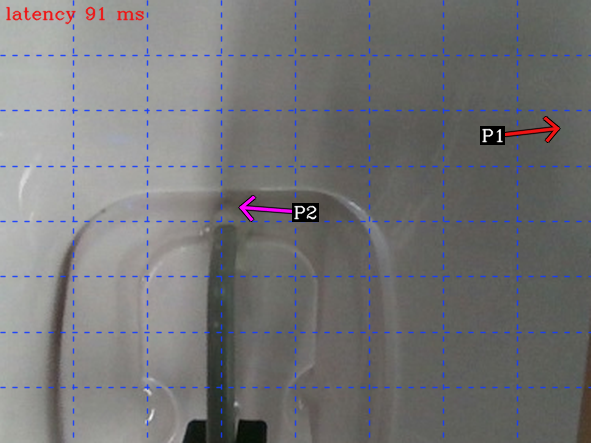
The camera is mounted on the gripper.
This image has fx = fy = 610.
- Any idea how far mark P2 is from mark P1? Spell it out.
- One hundred fourteen millimetres
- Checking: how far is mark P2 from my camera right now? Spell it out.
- One hundred ninety-six millimetres
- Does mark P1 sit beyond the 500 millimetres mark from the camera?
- No
